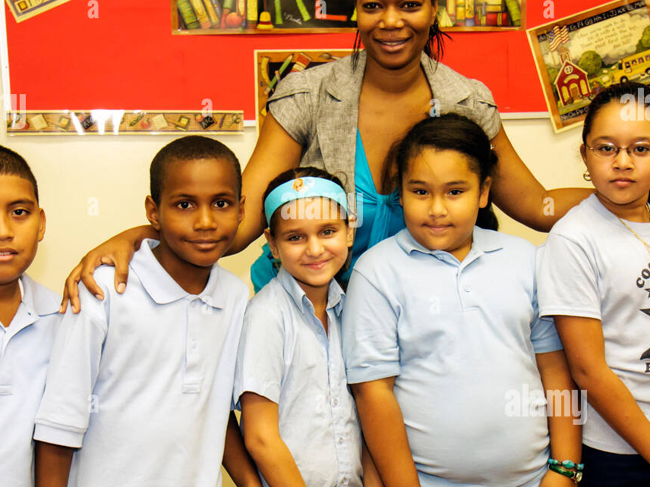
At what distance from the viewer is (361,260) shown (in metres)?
1.34

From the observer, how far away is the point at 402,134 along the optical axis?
58.7 inches

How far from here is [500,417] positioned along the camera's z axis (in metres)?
1.24

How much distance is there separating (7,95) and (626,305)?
6.26 ft

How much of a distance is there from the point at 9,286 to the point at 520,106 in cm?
176

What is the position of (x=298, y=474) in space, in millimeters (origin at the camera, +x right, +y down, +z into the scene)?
(-50, 439, 1222)

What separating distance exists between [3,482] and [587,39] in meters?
2.20

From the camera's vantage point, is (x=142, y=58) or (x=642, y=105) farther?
(x=142, y=58)

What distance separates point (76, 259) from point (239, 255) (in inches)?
21.6

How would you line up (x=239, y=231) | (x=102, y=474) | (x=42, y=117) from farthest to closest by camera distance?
1. (x=42, y=117)
2. (x=239, y=231)
3. (x=102, y=474)

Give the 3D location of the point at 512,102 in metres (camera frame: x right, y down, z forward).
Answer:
(0.66, -0.50, 2.28)

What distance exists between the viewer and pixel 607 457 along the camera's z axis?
133 cm

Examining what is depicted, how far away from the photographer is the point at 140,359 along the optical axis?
120cm

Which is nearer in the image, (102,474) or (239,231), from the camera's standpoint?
(102,474)

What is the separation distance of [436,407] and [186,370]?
485 millimetres

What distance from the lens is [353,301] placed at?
1.30 m

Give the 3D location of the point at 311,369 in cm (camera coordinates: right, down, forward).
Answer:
(-3, 25, 128)

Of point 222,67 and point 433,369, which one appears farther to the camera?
point 222,67

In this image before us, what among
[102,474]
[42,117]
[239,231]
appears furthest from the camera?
[42,117]

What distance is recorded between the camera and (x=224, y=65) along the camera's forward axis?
2142mm

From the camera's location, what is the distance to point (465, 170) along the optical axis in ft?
4.25

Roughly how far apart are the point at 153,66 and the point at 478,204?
1274mm

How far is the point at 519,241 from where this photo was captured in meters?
1.38
